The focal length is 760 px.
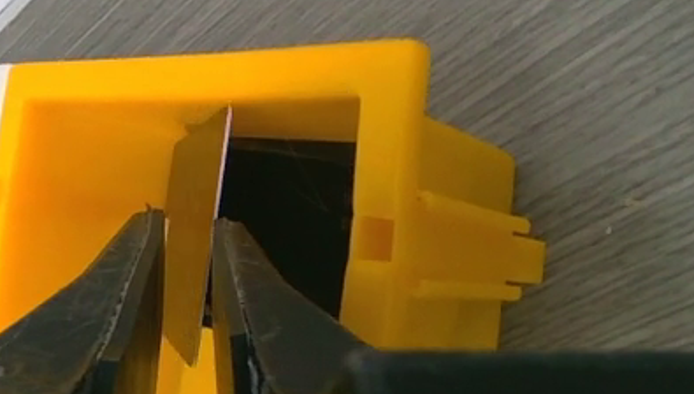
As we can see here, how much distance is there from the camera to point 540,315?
196 mm

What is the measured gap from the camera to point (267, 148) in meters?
0.21

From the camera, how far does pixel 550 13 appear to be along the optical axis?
0.20 metres

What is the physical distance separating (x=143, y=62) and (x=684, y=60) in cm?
12.3

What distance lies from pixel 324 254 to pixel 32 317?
11.4cm

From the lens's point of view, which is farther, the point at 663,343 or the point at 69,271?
the point at 69,271

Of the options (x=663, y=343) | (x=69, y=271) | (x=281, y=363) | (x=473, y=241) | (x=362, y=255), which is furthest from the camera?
(x=69, y=271)

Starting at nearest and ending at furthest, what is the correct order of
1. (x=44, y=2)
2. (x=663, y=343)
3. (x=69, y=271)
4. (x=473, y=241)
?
(x=473, y=241), (x=663, y=343), (x=69, y=271), (x=44, y=2)

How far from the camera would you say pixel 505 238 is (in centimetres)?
16.5

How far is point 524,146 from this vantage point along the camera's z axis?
0.20 m

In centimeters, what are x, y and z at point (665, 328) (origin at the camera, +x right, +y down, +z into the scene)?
(6.7, 2.8, 18.2)

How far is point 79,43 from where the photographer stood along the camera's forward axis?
30.0cm

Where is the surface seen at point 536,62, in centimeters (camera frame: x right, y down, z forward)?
(4.7, -3.4, 20.4)

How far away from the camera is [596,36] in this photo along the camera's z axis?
0.647 ft

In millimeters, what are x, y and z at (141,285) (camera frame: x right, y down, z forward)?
(-30, 13, 107)

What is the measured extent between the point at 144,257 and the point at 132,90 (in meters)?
0.06

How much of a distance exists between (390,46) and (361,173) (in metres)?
0.02

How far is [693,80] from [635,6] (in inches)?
0.88

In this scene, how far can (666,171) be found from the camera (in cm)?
18.6

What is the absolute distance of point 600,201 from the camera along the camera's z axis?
0.19 m

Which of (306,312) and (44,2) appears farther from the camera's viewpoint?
(44,2)

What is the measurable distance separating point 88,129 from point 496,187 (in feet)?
0.35
